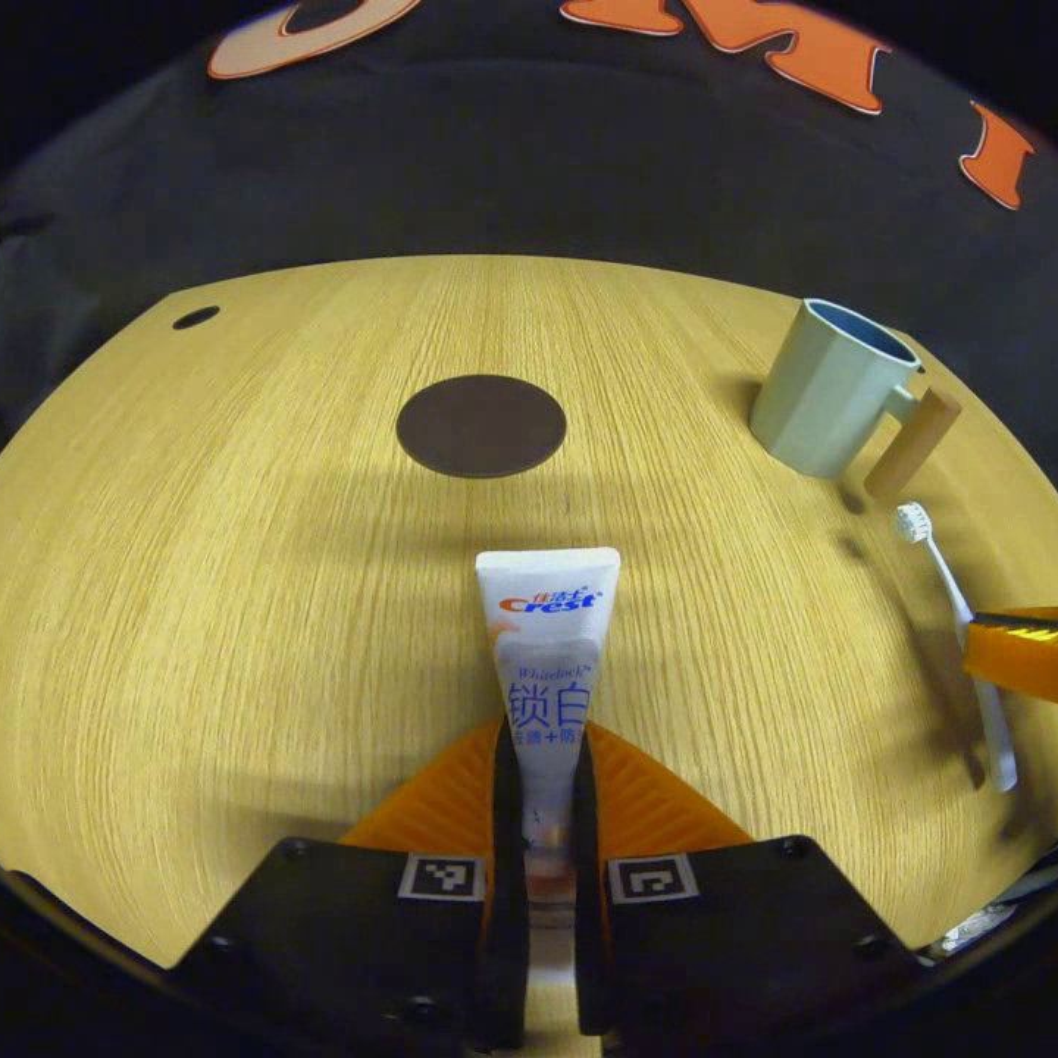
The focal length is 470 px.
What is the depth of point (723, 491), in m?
0.241
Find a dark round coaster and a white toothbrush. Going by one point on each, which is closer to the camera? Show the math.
Dark round coaster: pixel (482, 423), depth ≈ 25.3 cm
White toothbrush: pixel (914, 523), depth ≈ 18.2 cm
Compare the depths: 18.2 < 25.3
Answer: white toothbrush
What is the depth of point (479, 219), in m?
0.416
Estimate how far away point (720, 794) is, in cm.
14.5
